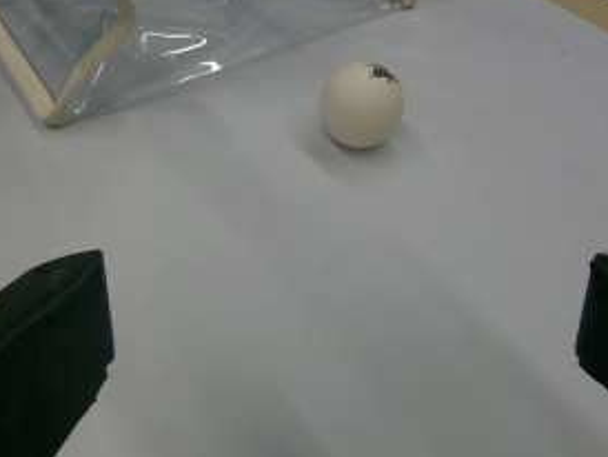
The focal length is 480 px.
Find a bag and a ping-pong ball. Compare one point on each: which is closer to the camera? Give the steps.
Bag: pixel (149, 27), depth ≈ 29.6 cm
Ping-pong ball: pixel (360, 98), depth ≈ 21.4 cm
Compare the depths: 21.4 < 29.6
Closer: ping-pong ball
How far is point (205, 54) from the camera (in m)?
0.282
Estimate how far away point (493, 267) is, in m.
0.202
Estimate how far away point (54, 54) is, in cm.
27.5
